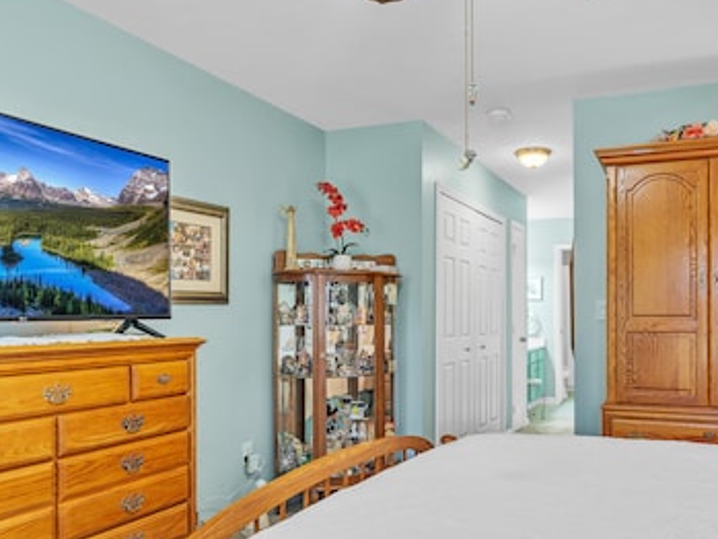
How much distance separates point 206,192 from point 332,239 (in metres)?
1.08

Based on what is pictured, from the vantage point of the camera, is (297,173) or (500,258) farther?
(500,258)

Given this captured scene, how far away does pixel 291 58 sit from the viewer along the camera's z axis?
322 cm

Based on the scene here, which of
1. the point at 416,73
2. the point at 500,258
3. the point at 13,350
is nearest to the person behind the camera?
the point at 13,350

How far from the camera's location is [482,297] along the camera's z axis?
4.95 m

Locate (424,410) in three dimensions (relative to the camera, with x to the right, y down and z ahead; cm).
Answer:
(47, 98, 397)

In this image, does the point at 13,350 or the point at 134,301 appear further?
the point at 134,301

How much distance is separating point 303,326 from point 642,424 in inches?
82.7

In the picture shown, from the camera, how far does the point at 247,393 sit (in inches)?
143

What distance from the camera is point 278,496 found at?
4.45 feet

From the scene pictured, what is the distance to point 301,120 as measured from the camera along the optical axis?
4187 mm

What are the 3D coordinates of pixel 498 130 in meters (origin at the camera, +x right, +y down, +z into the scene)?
(1.01, -0.98, 4.13)

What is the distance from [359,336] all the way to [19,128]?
202 centimetres

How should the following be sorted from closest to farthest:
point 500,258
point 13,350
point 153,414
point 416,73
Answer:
point 13,350
point 153,414
point 416,73
point 500,258

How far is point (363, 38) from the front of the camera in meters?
2.92

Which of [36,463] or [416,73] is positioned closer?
[36,463]

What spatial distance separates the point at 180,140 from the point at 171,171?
182mm

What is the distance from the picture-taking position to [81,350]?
7.03 ft

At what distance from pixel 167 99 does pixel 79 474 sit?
1.92 metres

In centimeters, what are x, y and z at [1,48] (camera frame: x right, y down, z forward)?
(-133, -84, 263)

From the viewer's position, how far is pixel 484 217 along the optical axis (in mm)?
5019

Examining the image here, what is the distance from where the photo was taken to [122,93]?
3070 mm

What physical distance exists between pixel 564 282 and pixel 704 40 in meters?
4.94
